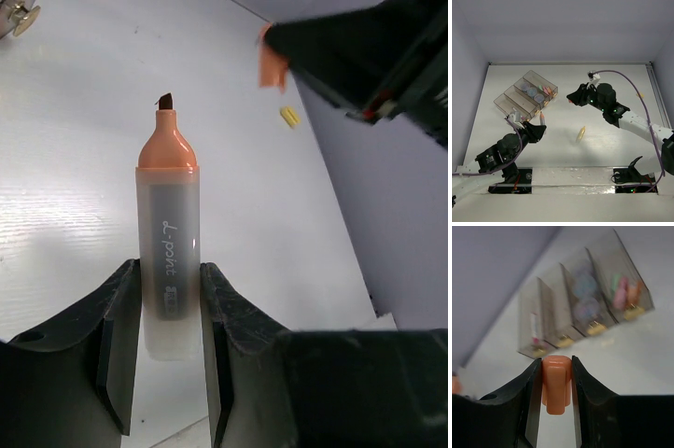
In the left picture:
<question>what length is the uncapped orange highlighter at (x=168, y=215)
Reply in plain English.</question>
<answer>A ruler laid along the uncapped orange highlighter at (x=168, y=215) would read about 4.1 inches.</answer>
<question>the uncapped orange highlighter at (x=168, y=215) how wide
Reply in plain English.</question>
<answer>To grasp the uncapped orange highlighter at (x=168, y=215), the gripper must open about 0.9 inches.</answer>
